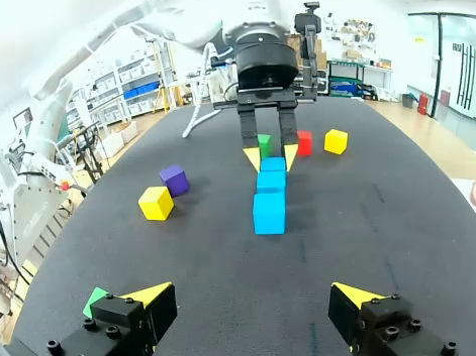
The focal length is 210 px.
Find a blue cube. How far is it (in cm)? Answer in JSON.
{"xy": [268, 204], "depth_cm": 20.6}
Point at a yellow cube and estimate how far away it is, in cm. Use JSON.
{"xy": [156, 203], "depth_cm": 22.6}
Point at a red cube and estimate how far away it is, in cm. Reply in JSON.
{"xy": [304, 135], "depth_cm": 32.3}
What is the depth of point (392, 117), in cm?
266.5
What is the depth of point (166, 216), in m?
0.246
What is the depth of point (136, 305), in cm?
6.5
